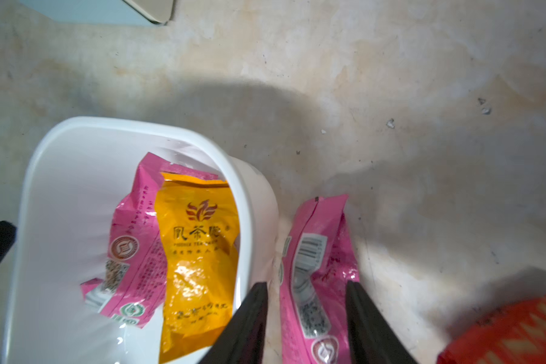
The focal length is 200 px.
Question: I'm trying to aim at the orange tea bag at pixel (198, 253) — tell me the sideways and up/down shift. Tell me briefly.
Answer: 5.2 cm left and 0.6 cm up.

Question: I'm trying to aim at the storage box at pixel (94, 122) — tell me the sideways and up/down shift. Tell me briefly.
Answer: 11.2 cm left and 6.4 cm up.

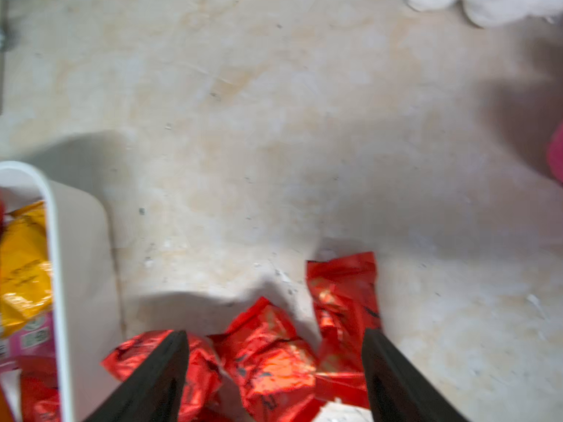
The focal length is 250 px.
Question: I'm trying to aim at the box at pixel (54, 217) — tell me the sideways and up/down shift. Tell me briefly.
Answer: 14.1 cm left and 0.7 cm up.

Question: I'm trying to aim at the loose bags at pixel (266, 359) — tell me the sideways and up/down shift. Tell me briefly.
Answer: 0.3 cm right and 7.9 cm down.

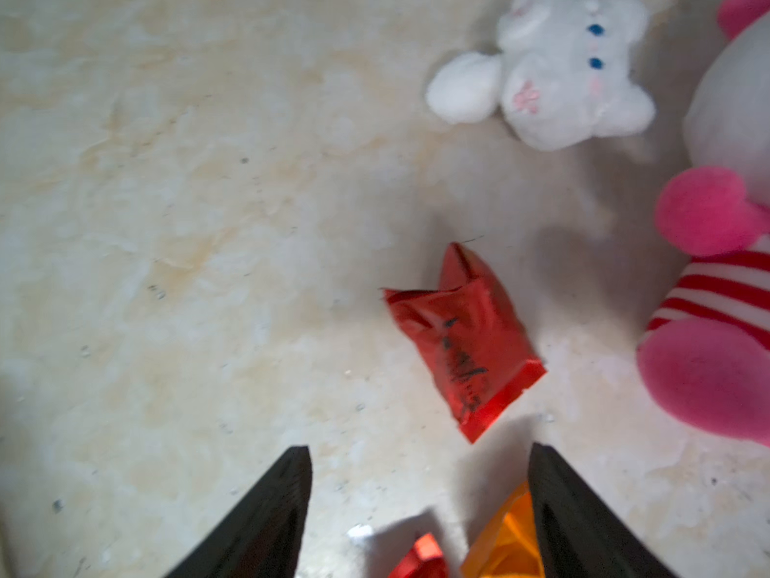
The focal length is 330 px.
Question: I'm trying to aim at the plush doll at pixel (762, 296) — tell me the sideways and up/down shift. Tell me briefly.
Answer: 13.6 cm right and 2.8 cm up.

